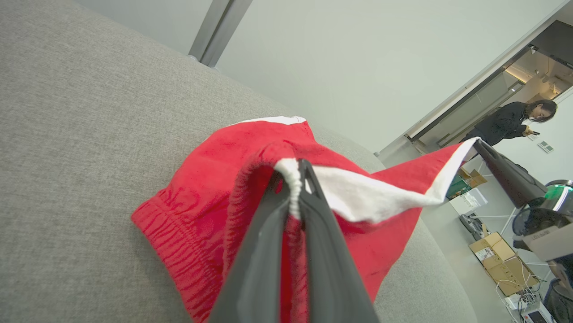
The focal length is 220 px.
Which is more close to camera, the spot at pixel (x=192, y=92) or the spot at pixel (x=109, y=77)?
The spot at pixel (x=109, y=77).
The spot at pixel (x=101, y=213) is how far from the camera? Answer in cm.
12.7 cm.
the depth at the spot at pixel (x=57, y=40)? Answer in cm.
18.4 cm.
